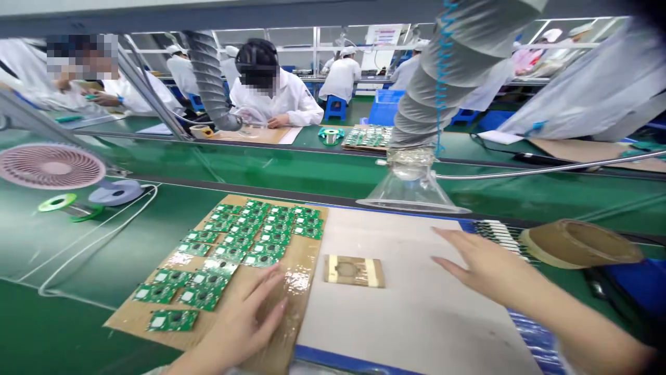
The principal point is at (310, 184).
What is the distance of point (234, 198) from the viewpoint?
47.0cm

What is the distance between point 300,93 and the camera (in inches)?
35.67

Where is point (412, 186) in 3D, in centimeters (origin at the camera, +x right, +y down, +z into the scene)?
(21.4, 0.5, 34.2)

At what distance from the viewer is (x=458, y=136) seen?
0.87 metres

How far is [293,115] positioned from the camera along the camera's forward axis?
3.042 feet

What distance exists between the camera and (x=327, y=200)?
45.3 centimetres

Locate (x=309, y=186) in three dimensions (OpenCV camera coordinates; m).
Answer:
(-0.009, 0.007, 0.827)

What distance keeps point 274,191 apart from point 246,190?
84 mm

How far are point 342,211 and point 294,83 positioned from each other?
3.163 feet

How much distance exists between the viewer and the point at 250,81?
31.50 inches

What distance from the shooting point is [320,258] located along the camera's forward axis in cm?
33.8

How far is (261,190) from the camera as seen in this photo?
0.48 metres

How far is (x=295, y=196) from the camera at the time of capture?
0.46 meters

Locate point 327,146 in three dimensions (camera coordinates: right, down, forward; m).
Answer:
(0.085, -0.252, 0.806)

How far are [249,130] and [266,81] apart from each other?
328mm

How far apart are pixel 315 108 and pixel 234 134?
0.53 metres

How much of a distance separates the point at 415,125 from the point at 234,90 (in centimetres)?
112.9
